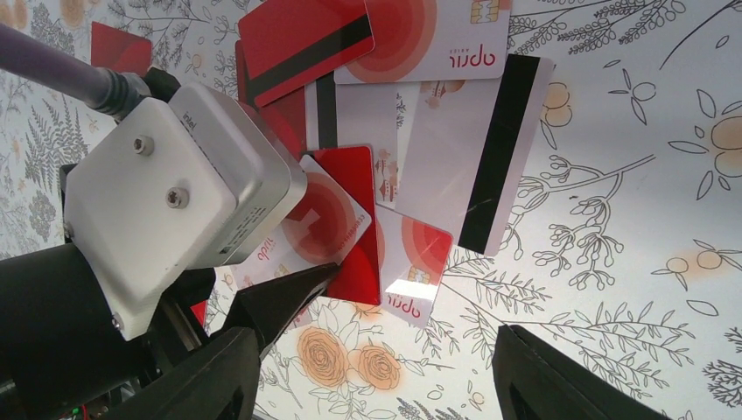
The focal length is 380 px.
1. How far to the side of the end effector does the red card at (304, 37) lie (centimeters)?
Left: 4.3 centimetres.
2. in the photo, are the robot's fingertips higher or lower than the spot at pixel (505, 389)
Higher.
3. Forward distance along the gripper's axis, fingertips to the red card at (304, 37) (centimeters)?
15.0 centimetres.
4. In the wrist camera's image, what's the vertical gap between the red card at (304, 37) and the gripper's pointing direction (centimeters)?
Up: 7.1 centimetres.
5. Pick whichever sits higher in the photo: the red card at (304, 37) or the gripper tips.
The red card at (304, 37).
